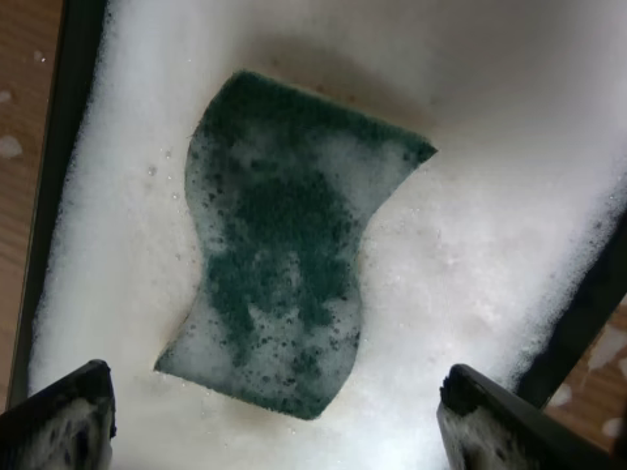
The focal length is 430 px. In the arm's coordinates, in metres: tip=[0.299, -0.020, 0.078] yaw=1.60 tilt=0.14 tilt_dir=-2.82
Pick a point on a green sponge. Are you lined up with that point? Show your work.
Green sponge: at (281, 255)
Spot straight below the gripper: (282, 271)
Gap right in the picture ~ 0.000 m
Gap up in the picture ~ 0.007 m
Picture right, in the arm's axes = (cos(yaw), sin(yaw)) = (cos(1.60), sin(1.60)) = (-0.029, 1.000)
Picture up, in the arm's axes = (-sin(yaw), cos(yaw)) = (-1.000, -0.029)
Move = gap right * picture right + gap up * picture up = 0.000 * (-0.029, 1.000) + 0.007 * (-1.000, -0.029) = (-0.007, 0.000) m
Goal = tip + move = (0.299, -0.020) + (-0.007, 0.000) = (0.292, -0.020) m
Distance to move = sqrt((-0.007)**2 + 0.000**2) = 0.007 m
Lined up (within 0.02 m)? 0.007 < 0.02, so yes
